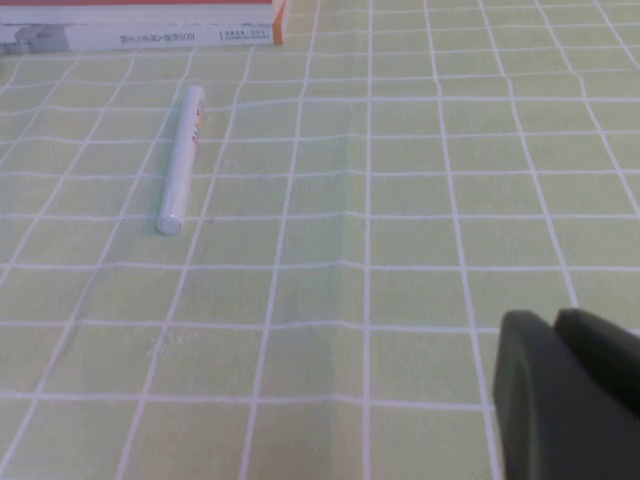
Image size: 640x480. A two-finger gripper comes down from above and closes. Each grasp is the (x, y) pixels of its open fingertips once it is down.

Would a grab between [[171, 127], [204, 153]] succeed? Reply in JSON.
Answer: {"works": false, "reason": "slips"}

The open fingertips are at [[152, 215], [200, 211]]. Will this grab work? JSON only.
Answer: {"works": false, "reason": "off_balance"}

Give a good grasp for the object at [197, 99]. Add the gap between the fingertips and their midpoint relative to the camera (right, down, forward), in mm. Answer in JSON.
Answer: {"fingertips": [[155, 158], [214, 153]], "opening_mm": 37, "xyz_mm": [-80, -57, 383]}

